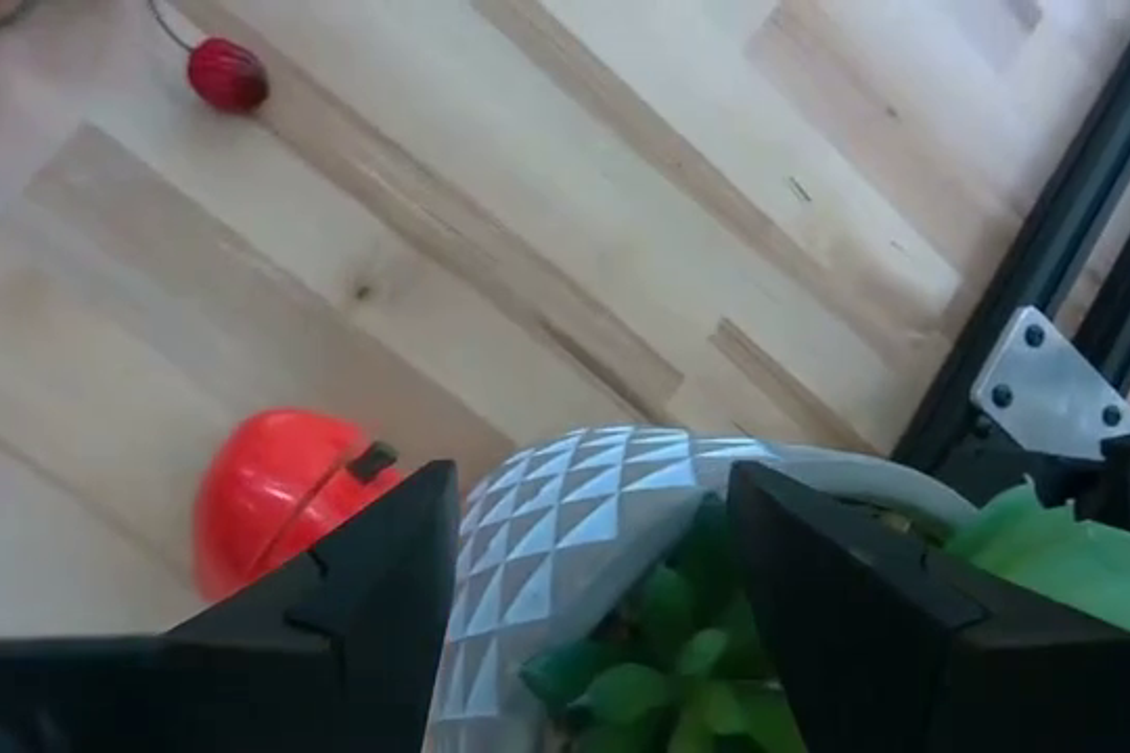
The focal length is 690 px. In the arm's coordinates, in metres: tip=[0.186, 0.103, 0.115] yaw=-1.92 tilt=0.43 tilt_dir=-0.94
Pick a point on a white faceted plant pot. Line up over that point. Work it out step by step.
White faceted plant pot: pixel (572, 523)
Spot straight below the gripper: (484, 426)
Error right in the image ≈ 0.000 m
Error up in the image ≈ -0.011 m
Image right, in the arm's axes = (cos(yaw), sin(yaw)) = (cos(-1.92), sin(-1.92)) = (-0.342, -0.940)
Image up, in the arm's axes = (-sin(yaw), cos(yaw)) = (0.940, -0.342)
Move = error right · image right + error up · image up = 0.000 · (-0.342, -0.940) + (-0.011) · (0.940, -0.342) = (-0.010, 0.004) m
Goal = tip + move = (0.186, 0.103) + (-0.010, 0.004) = (0.176, 0.107) m
Length of the move = √((-0.010)² + 0.004²) = 0.011 m
Lined up before moving (within 0.02 m)? 0.011 < 0.02, so yes
